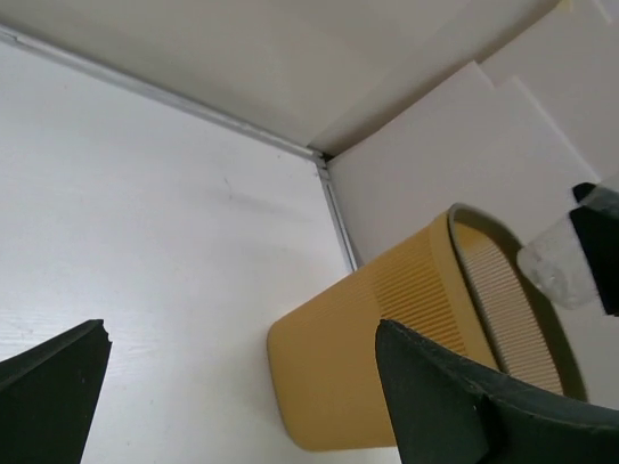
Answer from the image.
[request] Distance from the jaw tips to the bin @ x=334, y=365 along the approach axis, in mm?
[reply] 175 millimeters
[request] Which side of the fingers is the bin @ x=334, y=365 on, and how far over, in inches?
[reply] 3.9 inches right
